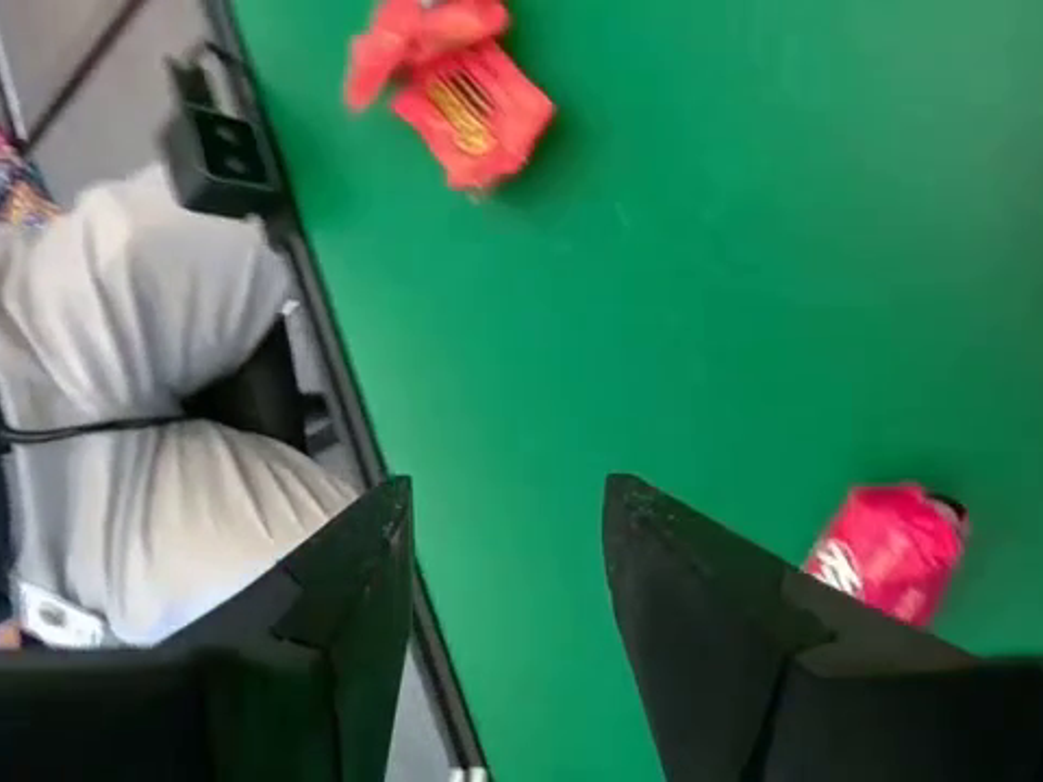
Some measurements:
Which way, left or right in the image, would the red candy packet seen at (889, 550) be shoved if the red KitKat packet seen at (470, 101) were pushed straight into it? -> right
If this photo were rotated 90 degrees clockwise, would the red KitKat packet seen at (470, 101) be below or above the red candy packet seen at (889, 550)? -> above
